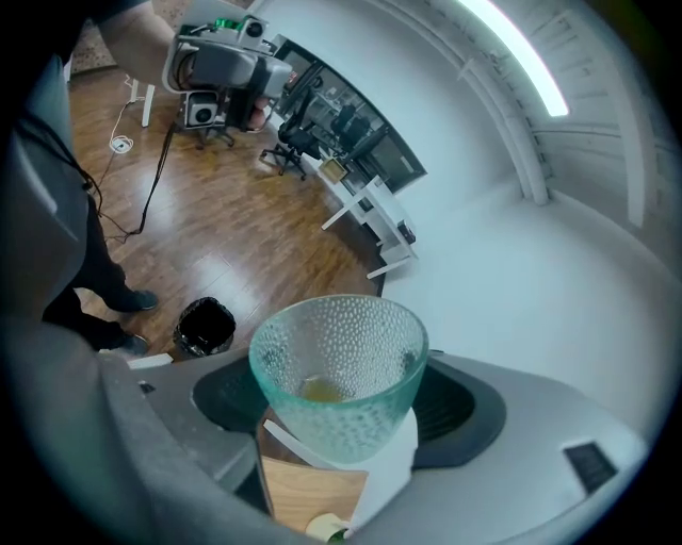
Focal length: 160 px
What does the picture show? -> It shows a wide-angle view from a gripper holding a textured glass bowl in an office-like room.
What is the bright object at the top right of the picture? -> It is a long ceiling light.
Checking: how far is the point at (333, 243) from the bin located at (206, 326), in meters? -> The Euclidean distance from the point at (333, 243) to the bin located at (206, 326) measures 1.45 meters.
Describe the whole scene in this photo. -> A gripper holds a greenish textured glass bowl in a room with a wooden floor and white walls. A person stands at the left with a handheld device that has cameras on it. Office chairs and white tables are in the background, and a long bright light is on the ceiling.
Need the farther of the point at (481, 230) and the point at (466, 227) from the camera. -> Between the point at (481, 230) and the point at (466, 227), the one lying at greater depth is the point at (466, 227).
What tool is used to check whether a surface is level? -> A spirit level.
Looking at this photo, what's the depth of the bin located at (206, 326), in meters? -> Seen from the camera, the bin located at (206, 326) lies at a depth of 0.67 meters.
